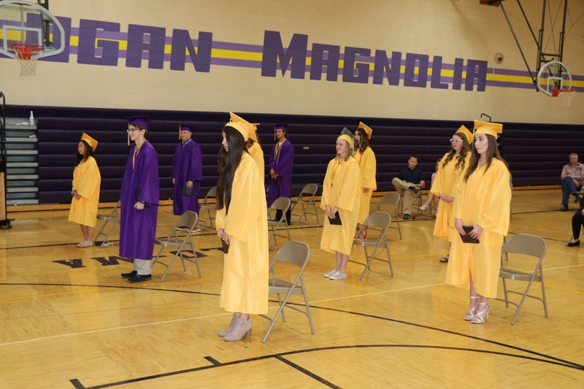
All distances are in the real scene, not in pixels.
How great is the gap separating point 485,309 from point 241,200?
269cm

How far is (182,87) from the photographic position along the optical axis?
13992 mm

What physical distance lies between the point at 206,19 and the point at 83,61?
2889 millimetres

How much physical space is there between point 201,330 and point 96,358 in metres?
1.04

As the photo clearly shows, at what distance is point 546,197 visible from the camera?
18422 mm

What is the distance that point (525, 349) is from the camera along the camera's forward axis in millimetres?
5398

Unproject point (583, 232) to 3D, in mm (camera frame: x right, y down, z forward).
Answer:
(5225, 680, 11406)

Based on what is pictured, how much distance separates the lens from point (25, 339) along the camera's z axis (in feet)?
17.2

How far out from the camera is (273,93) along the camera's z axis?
50.0 feet

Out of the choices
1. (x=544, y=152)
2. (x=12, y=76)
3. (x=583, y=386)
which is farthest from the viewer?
(x=544, y=152)

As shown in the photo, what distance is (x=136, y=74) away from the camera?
13.4 meters

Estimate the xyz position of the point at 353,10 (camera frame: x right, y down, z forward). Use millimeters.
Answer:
(1567, -4673, 16172)

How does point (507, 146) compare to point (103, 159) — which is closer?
point (103, 159)

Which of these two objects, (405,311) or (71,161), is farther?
(71,161)

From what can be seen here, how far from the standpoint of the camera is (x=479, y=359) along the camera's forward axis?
5.09m

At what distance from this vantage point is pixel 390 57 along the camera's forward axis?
17.0 m

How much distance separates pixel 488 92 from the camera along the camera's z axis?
62.3 feet

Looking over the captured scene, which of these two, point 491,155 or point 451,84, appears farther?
point 451,84

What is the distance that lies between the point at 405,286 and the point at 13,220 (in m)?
7.54

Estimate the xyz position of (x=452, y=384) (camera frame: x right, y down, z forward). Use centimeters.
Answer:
(115, 136, 454)

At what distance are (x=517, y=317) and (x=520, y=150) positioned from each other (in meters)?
14.3

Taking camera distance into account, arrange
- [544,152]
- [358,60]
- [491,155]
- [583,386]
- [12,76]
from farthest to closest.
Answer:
[544,152]
[358,60]
[12,76]
[491,155]
[583,386]

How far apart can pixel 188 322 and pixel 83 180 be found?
4.20 m
